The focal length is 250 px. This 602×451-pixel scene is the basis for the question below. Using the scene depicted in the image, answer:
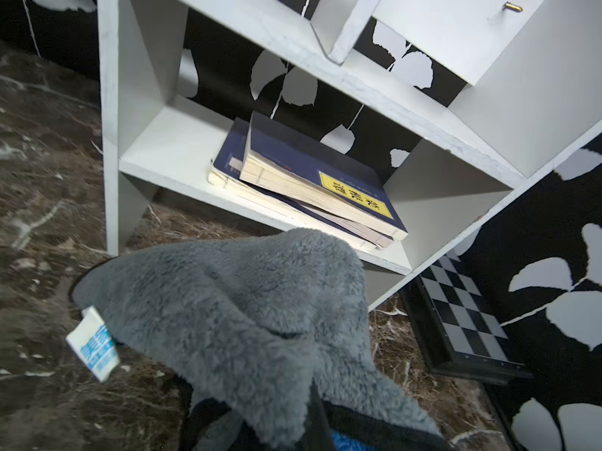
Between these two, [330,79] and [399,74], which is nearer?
[330,79]

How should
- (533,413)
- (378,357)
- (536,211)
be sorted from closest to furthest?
(378,357) < (533,413) < (536,211)

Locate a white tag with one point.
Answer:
(93, 344)

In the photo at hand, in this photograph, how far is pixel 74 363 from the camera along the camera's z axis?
19.4cm

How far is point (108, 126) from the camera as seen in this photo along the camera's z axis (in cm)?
18.0

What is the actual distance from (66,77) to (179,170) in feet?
1.343

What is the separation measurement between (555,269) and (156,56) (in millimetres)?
646

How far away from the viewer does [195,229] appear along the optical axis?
341 mm

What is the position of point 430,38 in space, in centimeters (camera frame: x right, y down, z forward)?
(13.3, -18.1, 28.0)

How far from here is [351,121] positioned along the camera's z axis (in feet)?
1.912

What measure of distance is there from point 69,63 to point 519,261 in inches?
36.36

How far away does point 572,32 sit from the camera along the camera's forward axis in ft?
0.780

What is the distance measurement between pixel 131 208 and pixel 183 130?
0.322 ft

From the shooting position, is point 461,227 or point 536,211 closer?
point 461,227

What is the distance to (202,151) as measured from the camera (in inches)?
10.09

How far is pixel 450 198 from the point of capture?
294mm

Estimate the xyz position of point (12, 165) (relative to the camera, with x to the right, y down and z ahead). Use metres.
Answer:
(-0.343, -0.067, 0.273)

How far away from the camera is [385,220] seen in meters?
0.276
